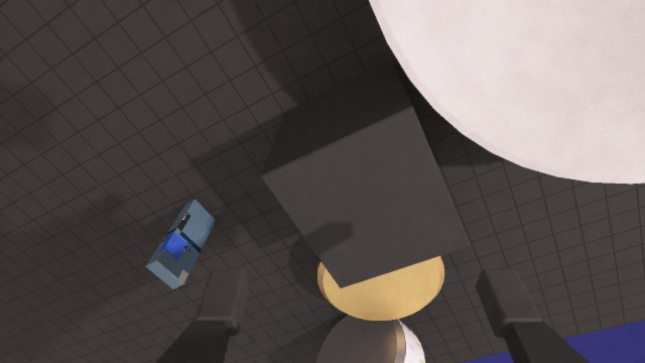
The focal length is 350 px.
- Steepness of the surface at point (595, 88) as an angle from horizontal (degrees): 46°
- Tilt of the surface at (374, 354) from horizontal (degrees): 90°
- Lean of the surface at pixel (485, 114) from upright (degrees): 43°
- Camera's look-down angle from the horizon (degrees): 58°
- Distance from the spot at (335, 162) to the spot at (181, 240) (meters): 0.128 meters
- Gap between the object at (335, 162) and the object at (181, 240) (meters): 0.087 meters
